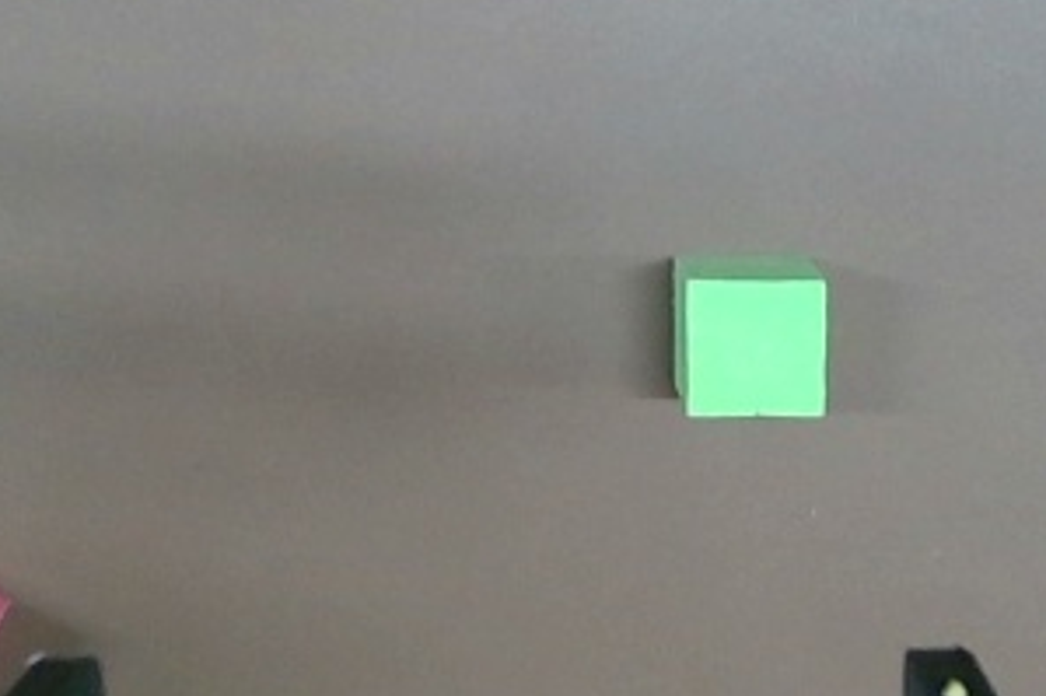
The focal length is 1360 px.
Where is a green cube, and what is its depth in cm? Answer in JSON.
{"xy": [750, 313], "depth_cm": 56.9}
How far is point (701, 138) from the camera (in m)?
0.62
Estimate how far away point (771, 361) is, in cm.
57.1
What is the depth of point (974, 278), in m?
0.62
